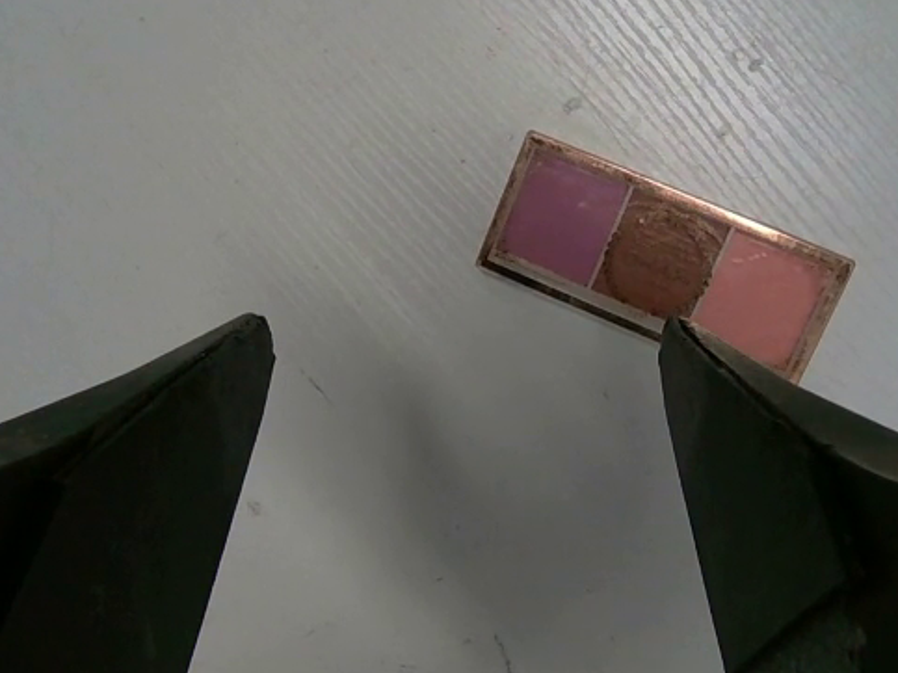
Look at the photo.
Q: the multi-colour palette @ (592, 233), width
(in metres) Number only.
A: 0.045
Q: length the multi-colour palette @ (592, 233) please
(in metres) Number only.
A: 0.107
Q: Depth to the multi-colour palette @ (592, 233), please. (in metres) Number only.
A: 0.230
